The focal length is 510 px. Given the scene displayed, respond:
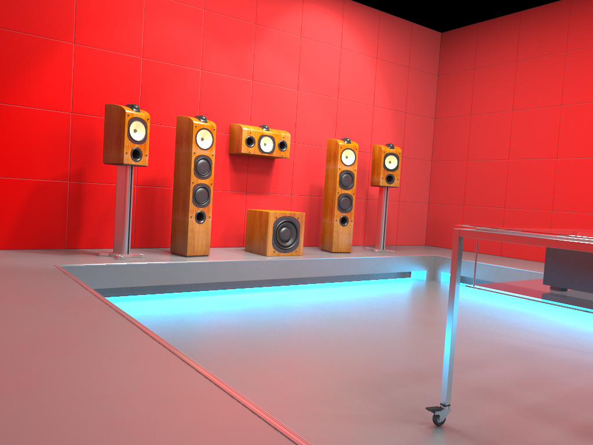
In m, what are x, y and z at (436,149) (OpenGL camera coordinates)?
(1.64, 0.85, -6.03)

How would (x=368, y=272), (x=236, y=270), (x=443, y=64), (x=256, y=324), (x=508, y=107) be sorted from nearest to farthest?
(x=256, y=324), (x=236, y=270), (x=368, y=272), (x=508, y=107), (x=443, y=64)

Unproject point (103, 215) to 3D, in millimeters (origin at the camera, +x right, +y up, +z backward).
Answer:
(-1481, 55, -3937)

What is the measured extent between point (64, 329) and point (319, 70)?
3893 millimetres

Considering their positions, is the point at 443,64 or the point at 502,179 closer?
the point at 502,179

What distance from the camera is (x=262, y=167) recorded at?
15.5 feet

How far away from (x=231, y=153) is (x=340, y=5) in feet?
6.39

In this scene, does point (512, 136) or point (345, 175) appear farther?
point (512, 136)

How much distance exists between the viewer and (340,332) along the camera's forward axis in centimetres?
289

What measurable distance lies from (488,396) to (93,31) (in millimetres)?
3548

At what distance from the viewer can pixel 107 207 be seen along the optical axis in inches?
156

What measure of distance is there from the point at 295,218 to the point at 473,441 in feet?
9.03

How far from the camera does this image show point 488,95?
18.0ft

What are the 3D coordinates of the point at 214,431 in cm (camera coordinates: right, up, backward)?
(-17, -44, -108)

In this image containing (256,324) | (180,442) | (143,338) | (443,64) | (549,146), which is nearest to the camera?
(180,442)

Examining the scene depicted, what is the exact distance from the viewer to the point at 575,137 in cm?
473

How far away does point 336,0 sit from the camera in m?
5.08

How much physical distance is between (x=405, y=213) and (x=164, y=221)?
2.87 meters

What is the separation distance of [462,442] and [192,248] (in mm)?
2559

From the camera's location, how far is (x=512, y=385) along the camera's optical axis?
220 centimetres

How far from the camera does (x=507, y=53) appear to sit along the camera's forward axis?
17.4ft

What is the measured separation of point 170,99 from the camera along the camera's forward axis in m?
4.18
